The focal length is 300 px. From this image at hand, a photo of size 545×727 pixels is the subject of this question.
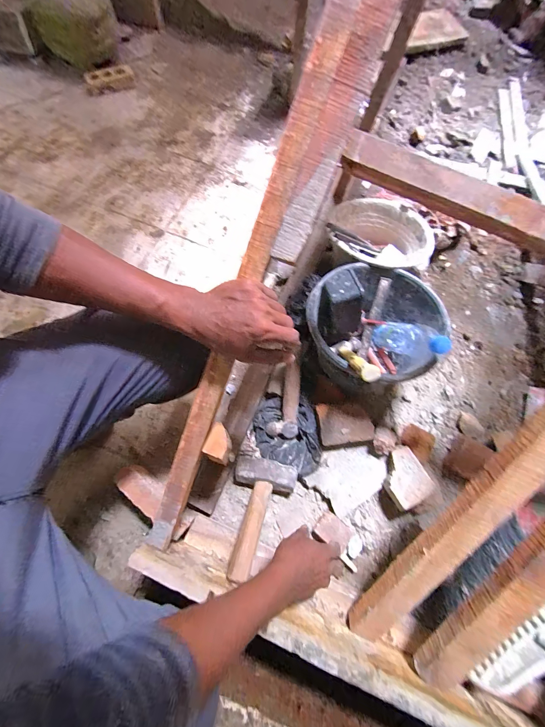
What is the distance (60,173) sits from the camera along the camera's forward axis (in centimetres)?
95.0

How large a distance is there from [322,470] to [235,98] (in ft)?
4.210

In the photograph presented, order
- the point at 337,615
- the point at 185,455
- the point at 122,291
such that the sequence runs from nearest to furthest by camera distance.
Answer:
the point at 122,291 → the point at 185,455 → the point at 337,615

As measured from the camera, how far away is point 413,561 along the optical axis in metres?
0.452

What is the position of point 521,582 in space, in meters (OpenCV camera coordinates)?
(0.337, 0.296, 0.393)

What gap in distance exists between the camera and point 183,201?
926mm

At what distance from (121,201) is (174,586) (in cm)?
98.9

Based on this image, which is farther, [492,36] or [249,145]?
[492,36]

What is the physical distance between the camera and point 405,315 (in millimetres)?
686

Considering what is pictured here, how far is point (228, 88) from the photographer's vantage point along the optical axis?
110.8 centimetres

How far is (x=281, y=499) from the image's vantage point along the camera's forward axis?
2.143ft

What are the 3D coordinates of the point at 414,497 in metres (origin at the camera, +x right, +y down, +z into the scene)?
(0.290, 0.274, 0.600)

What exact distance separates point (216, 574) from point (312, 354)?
462 mm

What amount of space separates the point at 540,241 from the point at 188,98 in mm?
1249

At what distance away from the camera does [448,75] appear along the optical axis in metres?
1.100

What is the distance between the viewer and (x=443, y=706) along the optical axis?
425 millimetres

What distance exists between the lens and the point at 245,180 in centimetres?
96.3

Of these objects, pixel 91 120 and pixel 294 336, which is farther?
pixel 91 120

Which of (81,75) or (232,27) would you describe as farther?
(232,27)

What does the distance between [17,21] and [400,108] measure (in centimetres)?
131.1

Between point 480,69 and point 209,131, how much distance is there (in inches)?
42.79

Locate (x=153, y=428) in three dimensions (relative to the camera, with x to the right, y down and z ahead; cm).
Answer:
(-26.9, 14.8, 69.2)

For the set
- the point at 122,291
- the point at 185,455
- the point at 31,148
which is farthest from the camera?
the point at 31,148
